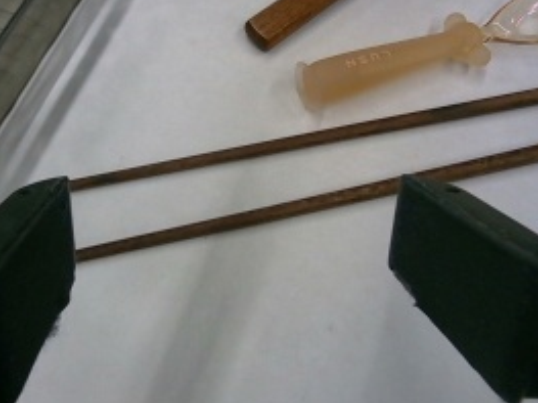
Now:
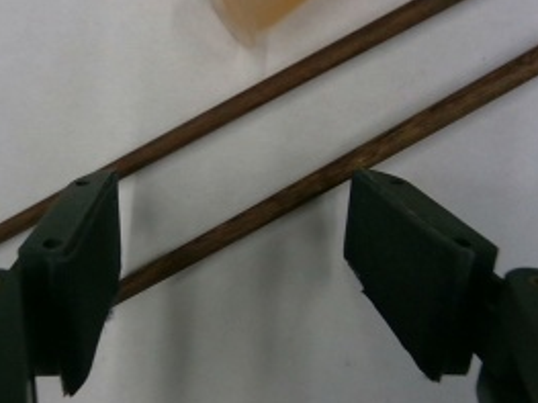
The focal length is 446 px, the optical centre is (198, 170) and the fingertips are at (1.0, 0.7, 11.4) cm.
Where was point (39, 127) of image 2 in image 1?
[173, 123]
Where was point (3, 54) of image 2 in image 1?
[166, 79]
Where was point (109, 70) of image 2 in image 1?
[225, 104]
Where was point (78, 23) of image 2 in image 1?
[215, 75]
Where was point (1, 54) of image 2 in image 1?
[165, 79]
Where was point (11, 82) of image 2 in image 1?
[165, 95]
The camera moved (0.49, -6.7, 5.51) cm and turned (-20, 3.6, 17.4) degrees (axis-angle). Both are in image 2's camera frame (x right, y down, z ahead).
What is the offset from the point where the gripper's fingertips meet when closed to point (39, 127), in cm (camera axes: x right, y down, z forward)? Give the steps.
Same point in image 1: (173, 123)
Lens distortion: small
With the camera's turn undone = (173, 123) rotated by (20, -3.6, -17.4) degrees = (101, -30)
Shift in y = -30 − 127 = -157 px
Pixels from centre = -30 − 170 = -200 px
Depth = (focal length × move down − pixels from centre × move ahead) ÷ shift = (446 × (-6.7) − (-200) × 5.51) ÷ (-157) = (-2988.2 − (-1102)) ÷ (-157) = -1886.2 ÷ (-157) = 12.0 cm
Right of the camera = (x − centre x) × depth ÷ focal length = (39 − 198) × 12.0 ÷ 446 = -4.3 cm
Down from the camera = (y − centre y) × depth ÷ focal length = (127 − 170) × 12.0 ÷ 446 = -1.2 cm
Offset = (right, down, depth) − fingertips = (-4.3, -1.2, 12.0) − (1.0, 0.7, 11.4) = (-5.3, -1.9, 0.6) cm
Between the fingers? no
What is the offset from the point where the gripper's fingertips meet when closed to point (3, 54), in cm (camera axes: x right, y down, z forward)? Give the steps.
Same point in image 1: (166, 79)
Lens distortion: small
With the camera's turn undone = (166, 79) rotated by (20, -3.6, -17.4) degrees = (75, -81)
Shift in y = -81 − 54 = -135 px
Pixels from centre = -81 − 170 = -251 px
Depth = (focal length × move down − pixels from centre × move ahead) ÷ shift = (446 × (-6.7) − (-251) × 5.51) ÷ (-135) = (-2988.2 − (-1383.01)) ÷ (-135) = -1605.19 ÷ (-135) = 11.9 cm
Right of the camera = (x − centre x) × depth ÷ focal length = (3 − 198) × 11.9 ÷ 446 = -5.2 cm
Down from the camera = (y − centre y) × depth ÷ focal length = (54 − 170) × 11.9 ÷ 446 = -3.1 cm
Offset = (right, down, depth) − fingertips = (-5.2, -3.1, 11.9) − (1.0, 0.7, 11.4) = (-6.2, -3.8, 0.5) cm
Between the fingers? no
